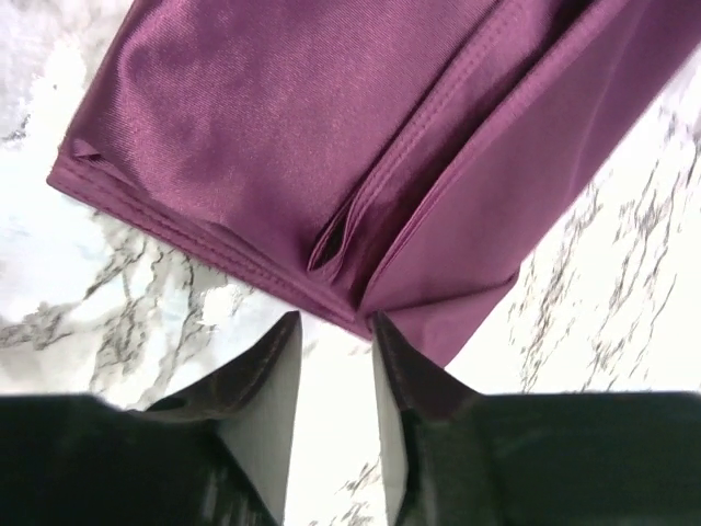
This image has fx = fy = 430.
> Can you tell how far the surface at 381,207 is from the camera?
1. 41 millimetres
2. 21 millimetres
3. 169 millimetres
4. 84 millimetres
3
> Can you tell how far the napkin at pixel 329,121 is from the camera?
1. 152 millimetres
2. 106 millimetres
1
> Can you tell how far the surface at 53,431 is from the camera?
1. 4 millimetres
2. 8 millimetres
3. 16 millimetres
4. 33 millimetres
4
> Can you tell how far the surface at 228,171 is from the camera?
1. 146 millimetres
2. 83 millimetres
1
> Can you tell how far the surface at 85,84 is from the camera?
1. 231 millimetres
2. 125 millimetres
2
